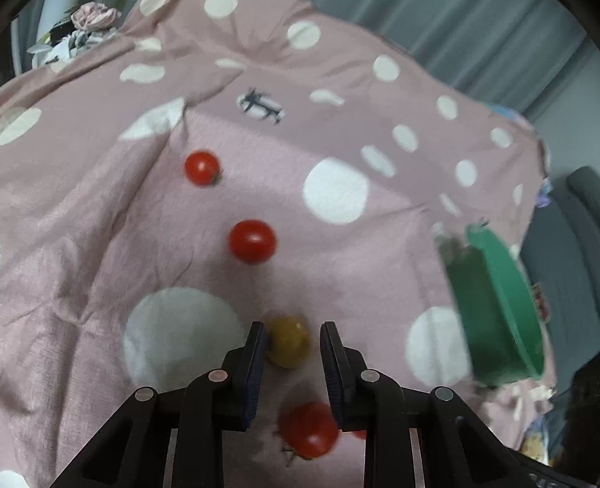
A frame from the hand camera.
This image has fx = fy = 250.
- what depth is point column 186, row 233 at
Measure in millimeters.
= 152
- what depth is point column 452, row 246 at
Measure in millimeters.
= 326
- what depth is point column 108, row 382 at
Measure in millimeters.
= 79
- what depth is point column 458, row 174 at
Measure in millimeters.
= 524
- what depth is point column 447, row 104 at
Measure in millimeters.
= 497
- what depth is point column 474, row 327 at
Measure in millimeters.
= 188
